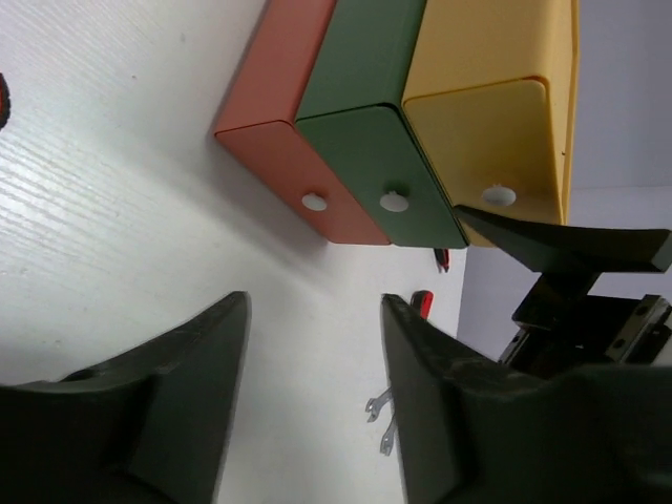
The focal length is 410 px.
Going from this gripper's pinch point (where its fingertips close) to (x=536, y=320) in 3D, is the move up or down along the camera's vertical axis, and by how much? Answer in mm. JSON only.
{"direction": "down", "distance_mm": 24}

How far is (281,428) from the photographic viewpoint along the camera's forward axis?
15.10 inches

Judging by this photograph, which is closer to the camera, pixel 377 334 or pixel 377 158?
pixel 377 158

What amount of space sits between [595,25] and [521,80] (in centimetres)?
55.0

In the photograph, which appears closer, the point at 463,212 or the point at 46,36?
the point at 46,36

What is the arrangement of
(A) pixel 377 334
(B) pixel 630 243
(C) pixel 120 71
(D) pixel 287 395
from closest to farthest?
(B) pixel 630 243 → (C) pixel 120 71 → (D) pixel 287 395 → (A) pixel 377 334

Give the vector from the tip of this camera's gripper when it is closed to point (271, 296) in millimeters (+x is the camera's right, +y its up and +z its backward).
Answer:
(-45, -19, -218)

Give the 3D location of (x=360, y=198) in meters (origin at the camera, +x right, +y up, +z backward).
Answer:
(0.026, 0.045, -0.327)

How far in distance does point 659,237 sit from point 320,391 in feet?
1.091

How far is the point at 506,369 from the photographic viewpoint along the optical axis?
0.265 feet

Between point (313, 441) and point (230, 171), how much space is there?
28.8cm

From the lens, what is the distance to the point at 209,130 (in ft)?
0.996

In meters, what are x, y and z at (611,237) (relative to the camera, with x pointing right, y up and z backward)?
(0.148, 0.010, -0.213)

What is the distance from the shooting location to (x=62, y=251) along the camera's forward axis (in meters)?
0.220

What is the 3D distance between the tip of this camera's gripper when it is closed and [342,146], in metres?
0.146

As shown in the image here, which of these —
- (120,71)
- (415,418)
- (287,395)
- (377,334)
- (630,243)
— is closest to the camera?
(415,418)

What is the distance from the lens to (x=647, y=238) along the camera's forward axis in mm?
199

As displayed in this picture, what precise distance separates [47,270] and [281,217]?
197 millimetres

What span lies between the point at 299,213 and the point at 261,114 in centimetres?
12.5

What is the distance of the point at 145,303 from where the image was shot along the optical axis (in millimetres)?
263

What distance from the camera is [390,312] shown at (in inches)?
5.16

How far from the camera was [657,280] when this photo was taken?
31.21 inches

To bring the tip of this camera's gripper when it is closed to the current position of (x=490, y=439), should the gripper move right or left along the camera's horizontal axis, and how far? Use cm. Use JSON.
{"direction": "right", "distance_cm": 2.7}

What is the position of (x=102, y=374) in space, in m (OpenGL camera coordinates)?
(-0.041, -0.022, -0.075)

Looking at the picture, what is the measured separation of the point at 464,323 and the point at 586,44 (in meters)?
0.588

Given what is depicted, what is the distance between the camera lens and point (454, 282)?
0.848m

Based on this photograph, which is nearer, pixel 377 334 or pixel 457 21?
pixel 457 21
